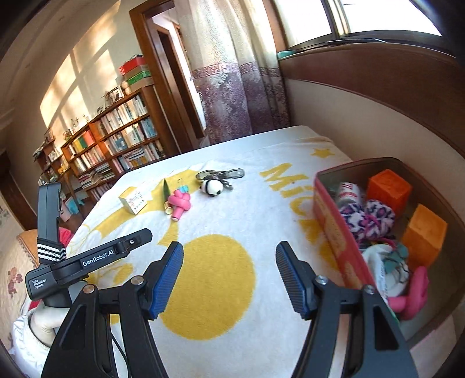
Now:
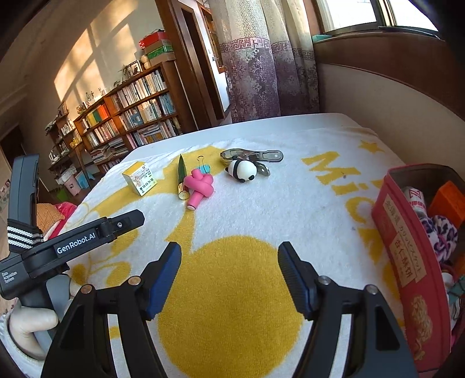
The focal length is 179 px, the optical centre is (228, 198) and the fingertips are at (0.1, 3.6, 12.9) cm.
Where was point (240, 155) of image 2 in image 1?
[210, 175]
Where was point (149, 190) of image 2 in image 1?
[142, 209]
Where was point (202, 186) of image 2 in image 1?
[182, 202]
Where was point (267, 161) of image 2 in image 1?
[232, 178]
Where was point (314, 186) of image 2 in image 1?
[266, 193]
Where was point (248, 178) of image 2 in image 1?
[216, 193]
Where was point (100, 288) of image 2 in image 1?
[103, 287]
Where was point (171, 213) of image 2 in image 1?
[160, 224]
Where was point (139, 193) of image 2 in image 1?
[133, 212]
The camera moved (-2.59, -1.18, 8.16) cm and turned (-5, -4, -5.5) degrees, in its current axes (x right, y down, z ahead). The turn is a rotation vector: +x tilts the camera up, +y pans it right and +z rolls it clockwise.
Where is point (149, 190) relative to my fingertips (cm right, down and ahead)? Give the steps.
Match in image 1: (142, 209)
Lens distortion: small
Without the rotation = (142, 209) rotated by (5, 4, 5.5) degrees = (157, 186)
Parallax in x = 157 − 149 = 8 px, too small to triangulate
Estimated depth ≈ 32.8 cm
Right of the camera ≈ -15.5 cm
Down from the camera ≈ -1.5 cm
Offset = (right, down, depth) − fingertips = (-15.5, -1.5, 32.8) − (0.1, 3.6, 12.9) = (-15.6, -5.1, 19.9) cm
Between the fingers? no
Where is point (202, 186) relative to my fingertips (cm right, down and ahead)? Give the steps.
Match in image 1: (182, 202)
Lens distortion: small
Without the rotation = (182, 202) rotated by (5, 4, 5.5) degrees = (196, 183)
Parallax in x = 196 − 202 = -6 px, too small to triangulate
Estimated depth ≈ 24.7 cm
Right of the camera = (x − centre x) × depth ÷ focal length = (202 − 228) × 24.7 ÷ 179 = -3.6 cm
Down from the camera = (y − centre y) × depth ÷ focal length = (186 − 198) × 24.7 ÷ 179 = -1.7 cm
Offset = (right, down, depth) − fingertips = (-3.6, -1.7, 24.7) − (0.1, 3.6, 12.9) = (-3.7, -5.3, 11.8) cm
Between the fingers? no
